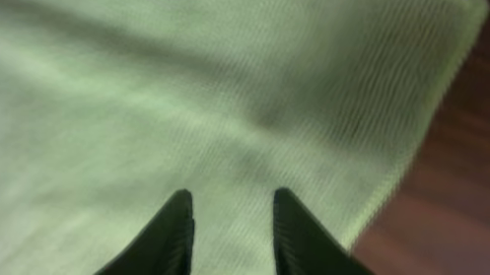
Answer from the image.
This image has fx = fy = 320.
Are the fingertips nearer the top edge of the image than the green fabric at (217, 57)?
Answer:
no
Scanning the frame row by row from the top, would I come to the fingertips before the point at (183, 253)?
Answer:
yes
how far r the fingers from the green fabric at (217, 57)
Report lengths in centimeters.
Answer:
6.5 centimetres
